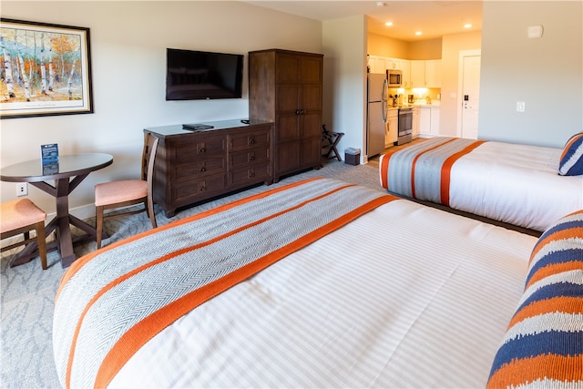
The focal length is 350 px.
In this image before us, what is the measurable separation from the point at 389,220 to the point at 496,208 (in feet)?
5.63

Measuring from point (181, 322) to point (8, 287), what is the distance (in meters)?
2.38

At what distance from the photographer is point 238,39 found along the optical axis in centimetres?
494

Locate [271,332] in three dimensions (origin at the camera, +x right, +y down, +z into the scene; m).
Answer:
(-0.05, 0.38, 0.97)

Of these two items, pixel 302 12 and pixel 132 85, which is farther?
pixel 302 12

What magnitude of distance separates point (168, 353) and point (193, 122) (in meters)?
4.11

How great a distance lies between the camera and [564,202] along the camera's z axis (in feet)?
8.45

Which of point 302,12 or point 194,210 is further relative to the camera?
point 302,12

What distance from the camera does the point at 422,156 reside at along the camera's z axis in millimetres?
3518

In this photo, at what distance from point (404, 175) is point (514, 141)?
74.3 inches

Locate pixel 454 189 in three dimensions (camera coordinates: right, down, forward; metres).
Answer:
(1.47, -0.05, 3.17)

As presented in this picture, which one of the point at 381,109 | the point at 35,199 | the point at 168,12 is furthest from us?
the point at 381,109

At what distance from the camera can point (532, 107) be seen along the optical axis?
13.6 ft

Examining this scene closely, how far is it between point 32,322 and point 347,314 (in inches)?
85.7

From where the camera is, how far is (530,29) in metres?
3.99

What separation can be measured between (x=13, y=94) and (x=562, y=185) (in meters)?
4.64

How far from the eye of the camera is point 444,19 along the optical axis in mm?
6301

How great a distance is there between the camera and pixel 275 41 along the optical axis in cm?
552

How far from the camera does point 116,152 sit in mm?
3961

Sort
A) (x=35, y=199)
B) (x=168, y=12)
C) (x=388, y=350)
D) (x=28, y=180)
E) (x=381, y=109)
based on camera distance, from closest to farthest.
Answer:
1. (x=388, y=350)
2. (x=28, y=180)
3. (x=35, y=199)
4. (x=168, y=12)
5. (x=381, y=109)

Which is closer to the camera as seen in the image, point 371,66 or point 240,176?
point 240,176

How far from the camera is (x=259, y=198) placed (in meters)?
2.06

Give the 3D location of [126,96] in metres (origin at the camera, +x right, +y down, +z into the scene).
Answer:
(-1.85, -1.10, 3.93)
